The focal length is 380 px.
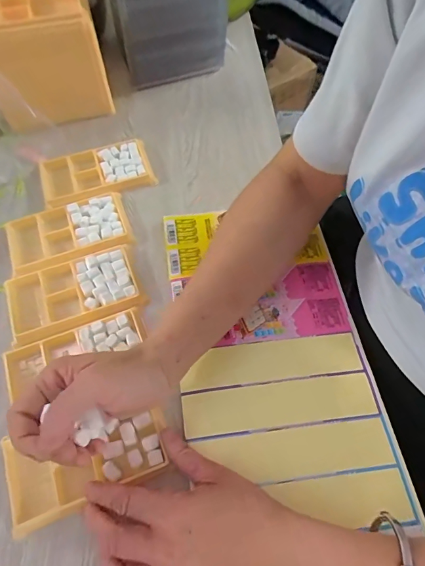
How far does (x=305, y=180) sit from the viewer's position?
1.107ft

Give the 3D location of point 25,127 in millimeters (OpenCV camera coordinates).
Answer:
(-248, -206, 504)

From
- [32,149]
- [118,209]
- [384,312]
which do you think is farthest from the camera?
[32,149]

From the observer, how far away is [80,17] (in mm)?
440

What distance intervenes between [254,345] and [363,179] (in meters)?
0.169

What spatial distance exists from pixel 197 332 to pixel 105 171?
0.907ft

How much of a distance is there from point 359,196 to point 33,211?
400mm

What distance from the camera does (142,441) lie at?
311 mm

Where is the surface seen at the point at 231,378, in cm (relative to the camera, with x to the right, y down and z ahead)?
(1.7, 8.7, 34.4)

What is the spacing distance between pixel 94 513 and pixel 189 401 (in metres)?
0.111

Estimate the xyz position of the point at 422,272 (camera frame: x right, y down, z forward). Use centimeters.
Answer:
(14.0, -0.6, 25.8)

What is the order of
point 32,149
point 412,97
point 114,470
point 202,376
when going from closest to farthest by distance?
point 412,97
point 114,470
point 202,376
point 32,149

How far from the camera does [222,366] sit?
0.346 metres

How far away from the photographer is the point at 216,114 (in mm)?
548

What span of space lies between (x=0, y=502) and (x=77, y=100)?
1.633ft

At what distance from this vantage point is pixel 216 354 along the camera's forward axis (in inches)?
13.76

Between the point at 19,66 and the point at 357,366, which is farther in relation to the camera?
the point at 19,66

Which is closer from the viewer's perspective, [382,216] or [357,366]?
[382,216]

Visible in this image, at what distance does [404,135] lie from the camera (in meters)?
0.239

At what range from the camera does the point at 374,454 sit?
31.2 cm

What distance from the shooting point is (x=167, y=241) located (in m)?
0.421

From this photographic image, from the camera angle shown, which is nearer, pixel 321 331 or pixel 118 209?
pixel 321 331

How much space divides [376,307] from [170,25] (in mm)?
444
